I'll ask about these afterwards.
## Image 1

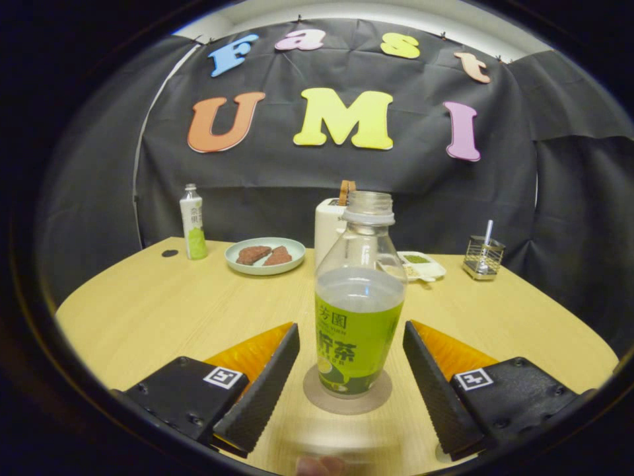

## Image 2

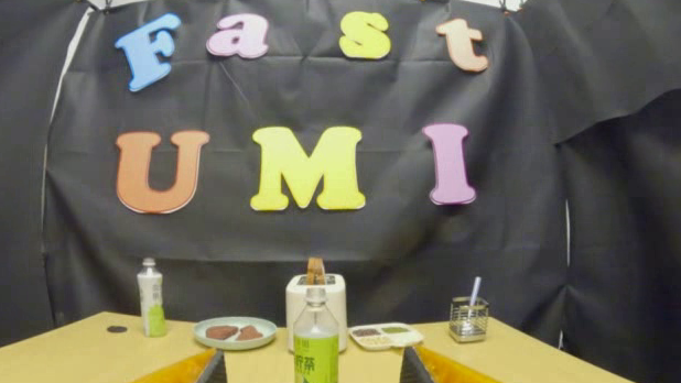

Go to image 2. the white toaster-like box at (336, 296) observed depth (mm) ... 696
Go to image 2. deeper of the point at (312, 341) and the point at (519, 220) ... point at (519, 220)
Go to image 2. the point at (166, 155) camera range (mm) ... 1043
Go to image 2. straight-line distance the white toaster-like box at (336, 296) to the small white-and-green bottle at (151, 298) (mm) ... 446
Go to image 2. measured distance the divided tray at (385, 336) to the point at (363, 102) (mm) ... 816
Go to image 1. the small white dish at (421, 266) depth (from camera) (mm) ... 469
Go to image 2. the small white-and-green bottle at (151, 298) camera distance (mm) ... 724
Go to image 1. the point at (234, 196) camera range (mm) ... 707
